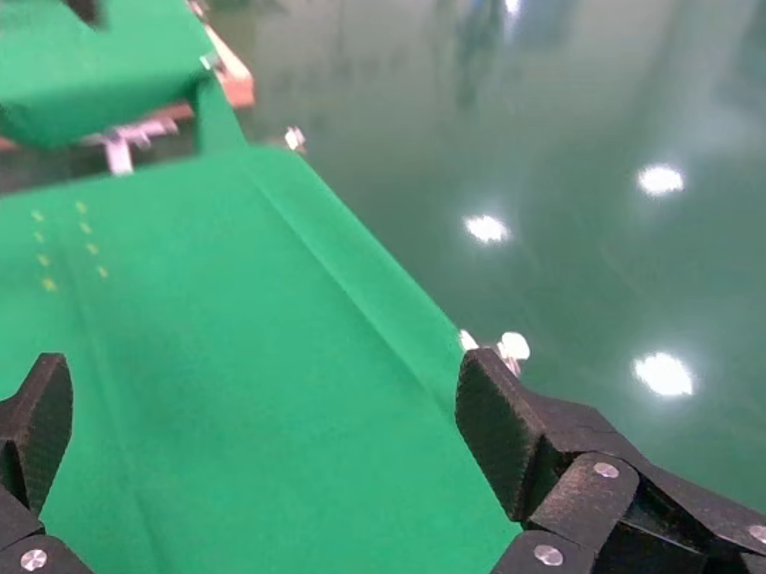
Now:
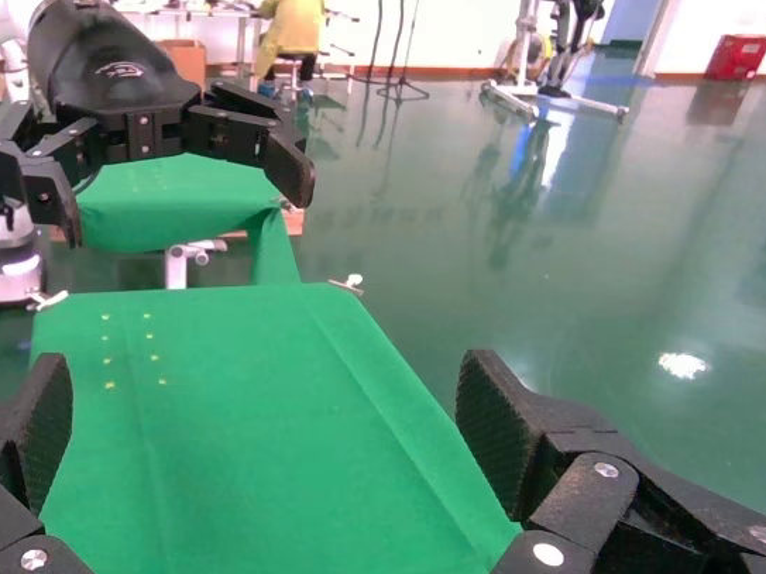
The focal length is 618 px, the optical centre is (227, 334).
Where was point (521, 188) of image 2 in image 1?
[485, 15]
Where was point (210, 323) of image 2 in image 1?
[152, 207]
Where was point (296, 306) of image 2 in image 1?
[241, 175]
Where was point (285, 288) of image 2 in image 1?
[228, 157]
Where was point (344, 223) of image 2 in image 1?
[304, 84]
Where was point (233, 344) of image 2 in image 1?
[177, 225]
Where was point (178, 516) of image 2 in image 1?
[134, 406]
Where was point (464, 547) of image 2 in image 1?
[421, 392]
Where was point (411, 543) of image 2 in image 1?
[367, 396]
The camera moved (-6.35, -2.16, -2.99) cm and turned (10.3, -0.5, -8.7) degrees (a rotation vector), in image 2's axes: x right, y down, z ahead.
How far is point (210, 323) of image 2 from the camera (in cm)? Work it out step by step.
Same point in image 1: (152, 207)
Lens distortion: small
Without the rotation = (152, 207) rotated by (-10.3, 0.5, 8.7) degrees = (170, 310)
Shift in x = 170 - 210 = -40 px
Pixels from centre = 170 - 227 = -57 px
Depth = (focal length * move right - pixels from centre * move ahead) / shift = (618 * (-6.35) - (-57) * (-2.99)) / (-40) = (-3924.3 - 170.43) / (-40) = -4094.73 / (-40) = 102.4 cm
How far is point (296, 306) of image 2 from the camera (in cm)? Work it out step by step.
Same point in image 1: (241, 175)
Lens distortion: small
Without the rotation = (241, 175) rotated by (-10.3, 0.5, 8.7) degrees = (261, 293)
Shift in x = 261 - 296 = -35 px
Pixels from centre = 261 - 227 = 34 px
Depth = (focal length * move right - pixels from centre * move ahead) / shift = (618 * (-6.35) - 34 * (-2.99)) / (-35) = (-3924.3 - (-101.66)) / (-35) = -3822.64 / (-35) = 109.2 cm
